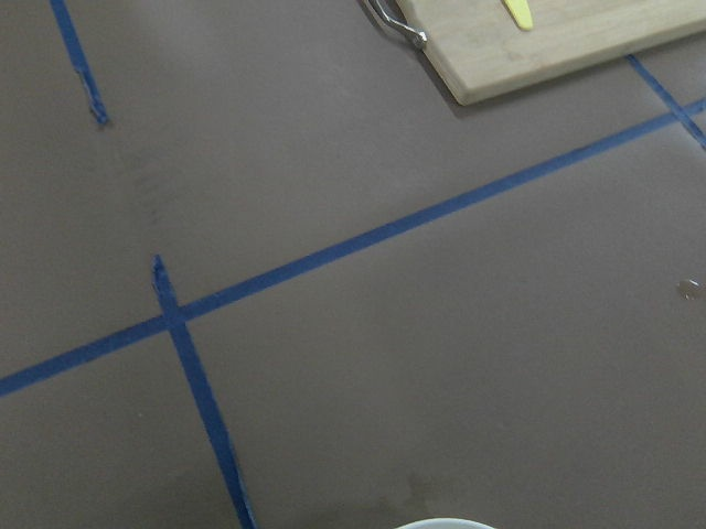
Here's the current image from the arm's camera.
**Question:** What distance is there between the surface at [182, 389] and the surface at [456, 462]?
**Answer:** 0.152 meters

**Question:** For the surface at [544, 417] and the surface at [106, 501], which is farther from the camera?
**Answer:** the surface at [544, 417]

**Question:** Depth of the surface at [306, 479] from the viewer?
**Answer:** 0.264 meters

**Question:** whats closer to the camera the surface at [456, 462] or the surface at [591, 314]
**Answer:** the surface at [456, 462]

